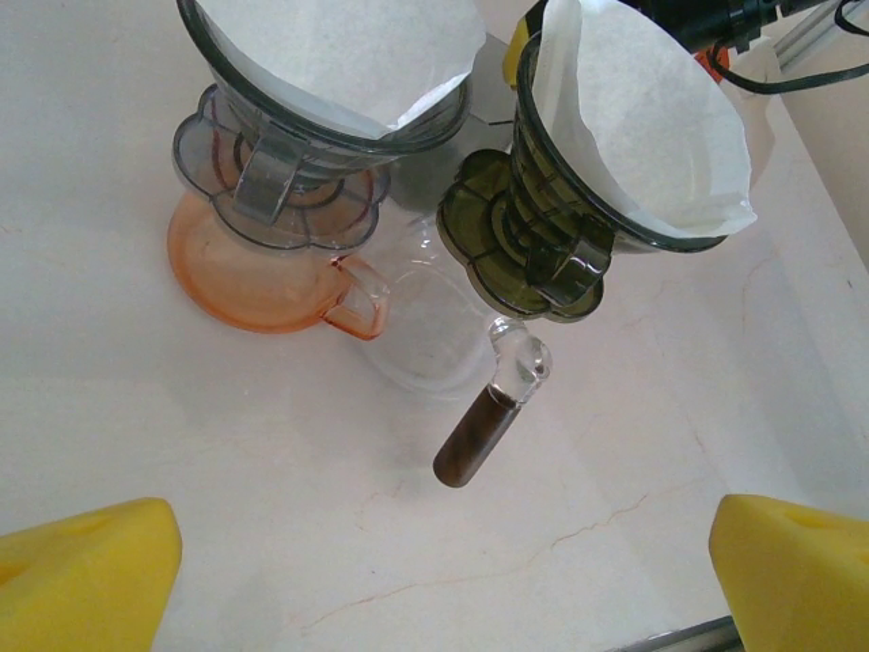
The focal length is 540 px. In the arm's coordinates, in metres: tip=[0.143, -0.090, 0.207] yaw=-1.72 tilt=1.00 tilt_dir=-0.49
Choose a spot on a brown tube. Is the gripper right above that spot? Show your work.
Brown tube: pixel (486, 420)
Going straight down, the gripper lands at: (254, 569)
Gap right in the picture: about 0.087 m
Gap up in the picture: about 0.064 m
Picture right, in the arm's axes = (cos(yaw), sin(yaw)) = (cos(-1.72), sin(-1.72)) = (-0.149, -0.989)
Picture up, in the arm's axes = (-sin(yaw), cos(yaw)) = (0.989, -0.149)
Move = gap right * picture right + gap up * picture up = 0.087 * (-0.149, -0.989) + 0.064 * (0.989, -0.149) = (0.050, -0.096) m
New position = tip + move = (0.143, -0.090) + (0.050, -0.096) = (0.193, -0.186) m
Distance to move = sqrt(0.050^2 + (-0.096)^2) = 0.108 m
Lined up (within 0.02 m)? 0.108 >= 0.02, so no
